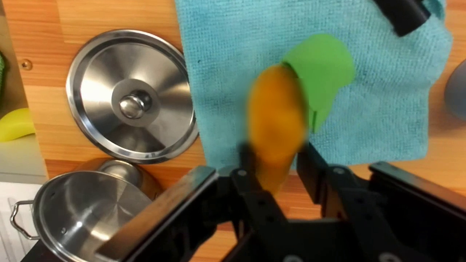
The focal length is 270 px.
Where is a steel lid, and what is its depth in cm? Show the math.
Pixel: (109, 73)
Edge pixels: (116, 30), (142, 163)
Apparent span = √((142 − 116)² + (163 − 30)²) = 136 px
Actual span ≈ 9.8 cm
Distance = focal length × actual span ÷ apparent span = 270 × 9.8 ÷ 136 = 19.5 cm
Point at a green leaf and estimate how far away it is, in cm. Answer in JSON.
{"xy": [323, 69], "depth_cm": 15.3}
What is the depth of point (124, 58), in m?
0.18
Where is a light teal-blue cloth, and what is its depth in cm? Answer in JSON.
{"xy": [233, 54], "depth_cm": 17.1}
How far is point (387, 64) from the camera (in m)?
0.16
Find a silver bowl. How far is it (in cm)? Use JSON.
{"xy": [94, 203], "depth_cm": 21.9}
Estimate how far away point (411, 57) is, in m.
0.16
